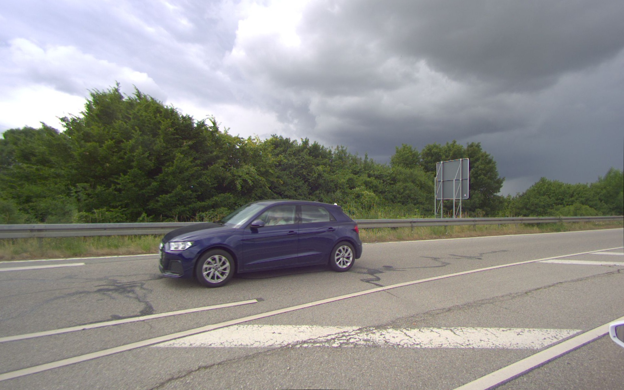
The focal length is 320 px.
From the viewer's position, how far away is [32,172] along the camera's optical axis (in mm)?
15166

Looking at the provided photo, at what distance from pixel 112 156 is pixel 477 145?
32224mm

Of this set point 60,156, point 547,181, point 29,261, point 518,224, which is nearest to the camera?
point 29,261

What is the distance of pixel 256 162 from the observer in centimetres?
1880

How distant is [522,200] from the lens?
36.5 m

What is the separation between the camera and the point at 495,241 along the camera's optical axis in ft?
37.2

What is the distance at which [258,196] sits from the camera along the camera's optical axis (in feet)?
68.3

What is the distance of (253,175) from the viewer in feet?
58.1

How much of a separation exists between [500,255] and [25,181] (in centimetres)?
1864

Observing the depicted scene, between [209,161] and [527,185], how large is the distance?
43.0 m

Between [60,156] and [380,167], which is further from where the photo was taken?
[380,167]

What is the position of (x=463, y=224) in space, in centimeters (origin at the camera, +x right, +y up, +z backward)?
(713, -123, -1528)

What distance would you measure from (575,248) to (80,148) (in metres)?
18.4

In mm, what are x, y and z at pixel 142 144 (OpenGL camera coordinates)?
(-7642, 2249, -14208)

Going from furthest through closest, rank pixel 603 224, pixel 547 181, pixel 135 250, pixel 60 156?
pixel 547 181 > pixel 603 224 > pixel 60 156 > pixel 135 250

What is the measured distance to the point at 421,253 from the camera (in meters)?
8.41

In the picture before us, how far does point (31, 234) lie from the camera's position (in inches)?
305

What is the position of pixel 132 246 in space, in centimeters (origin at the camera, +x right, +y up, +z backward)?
(-459, -120, -808)

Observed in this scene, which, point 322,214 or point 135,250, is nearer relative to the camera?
point 322,214

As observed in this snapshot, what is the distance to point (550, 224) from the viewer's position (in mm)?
17928

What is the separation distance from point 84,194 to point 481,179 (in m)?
31.0

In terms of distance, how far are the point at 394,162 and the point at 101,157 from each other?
89.0ft

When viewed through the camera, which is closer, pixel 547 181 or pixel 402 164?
pixel 402 164
